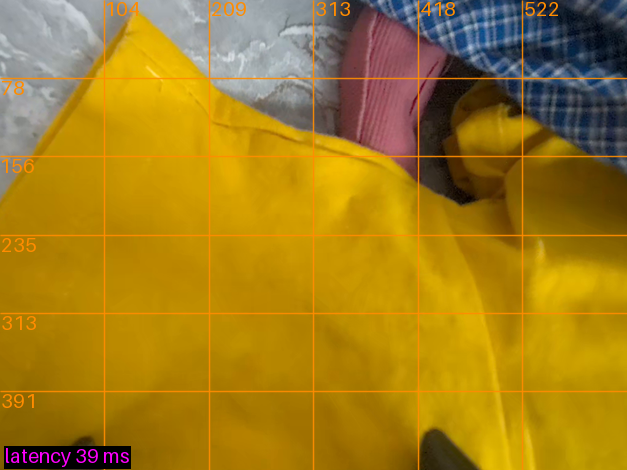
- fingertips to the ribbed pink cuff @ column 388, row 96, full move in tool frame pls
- right by 4.4 cm, then up by 6.1 cm, then forward by 7.5 cm
